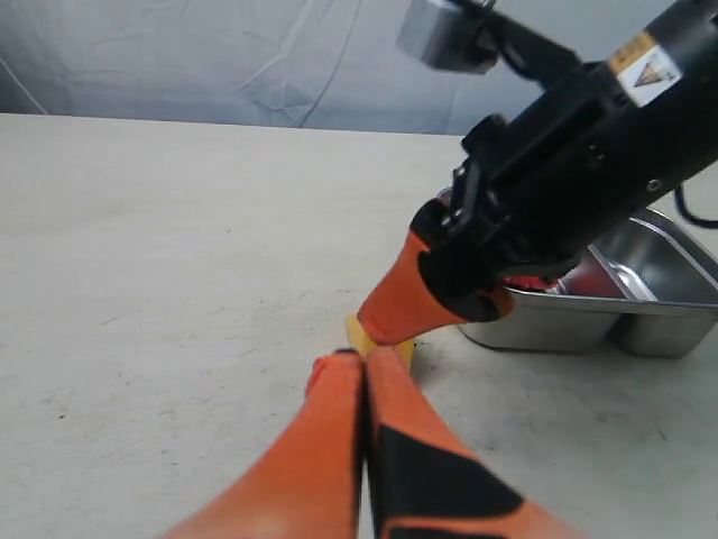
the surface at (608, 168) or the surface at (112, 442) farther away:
The surface at (112, 442).
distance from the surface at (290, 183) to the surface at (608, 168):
40 cm.
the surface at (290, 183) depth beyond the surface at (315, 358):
20 cm.
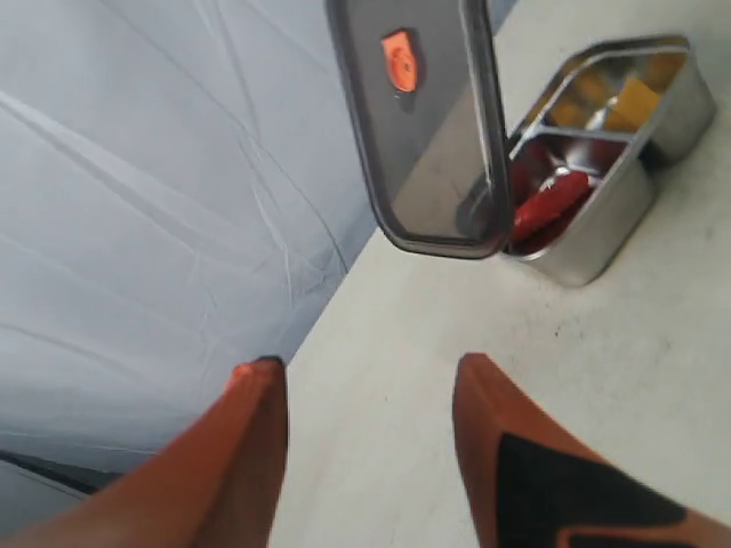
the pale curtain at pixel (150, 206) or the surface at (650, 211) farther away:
The pale curtain at pixel (150, 206).
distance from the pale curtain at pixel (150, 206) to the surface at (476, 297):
42 cm.
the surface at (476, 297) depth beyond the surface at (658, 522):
49 cm.
